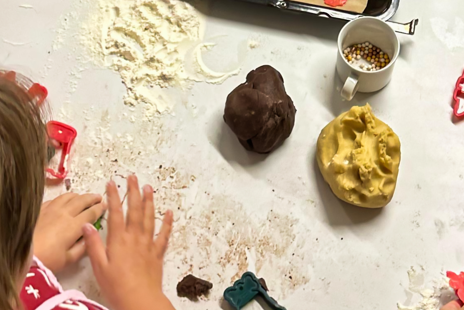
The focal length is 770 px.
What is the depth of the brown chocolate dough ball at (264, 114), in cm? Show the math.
Edge pixels: (240, 84), (282, 142)
Physical size ≈ 9.8 cm
Size in the image = √((282 − 240)² + (142 − 84)²) = 72 px
Distance from the camera = focal length × physical size ÷ size in the image = 770 × 9.8 ÷ 72 = 104.8 cm
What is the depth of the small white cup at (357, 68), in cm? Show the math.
Edge pixels: (364, 16), (364, 93)
Physical size ≈ 10.9 cm
Size in the image = 93 − 16 = 77 px
Distance from the camera = focal length × physical size ÷ size in the image = 770 × 10.9 ÷ 77 = 109.0 cm
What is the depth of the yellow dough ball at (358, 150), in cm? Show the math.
Edge pixels: (359, 105), (359, 206)
Physical size ≈ 13.4 cm
Size in the image = 206 − 105 = 101 px
Distance from the camera = focal length × physical size ÷ size in the image = 770 × 13.4 ÷ 101 = 102.2 cm
